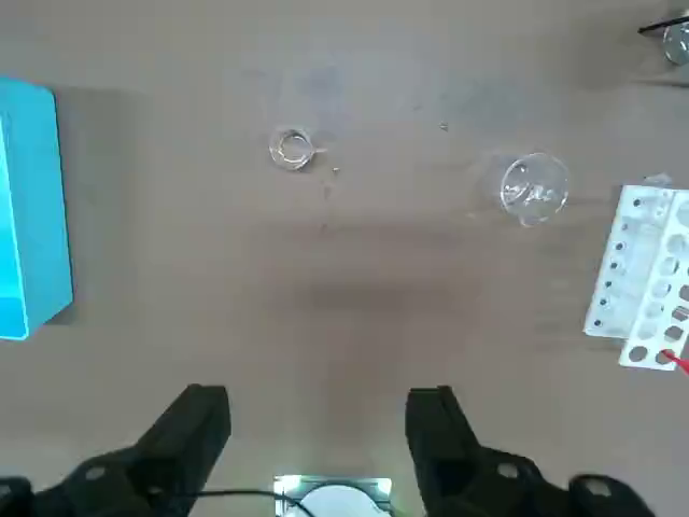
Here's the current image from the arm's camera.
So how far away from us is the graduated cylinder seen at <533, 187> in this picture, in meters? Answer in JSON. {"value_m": 0.558}
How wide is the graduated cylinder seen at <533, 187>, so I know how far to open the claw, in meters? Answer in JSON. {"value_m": 0.092}
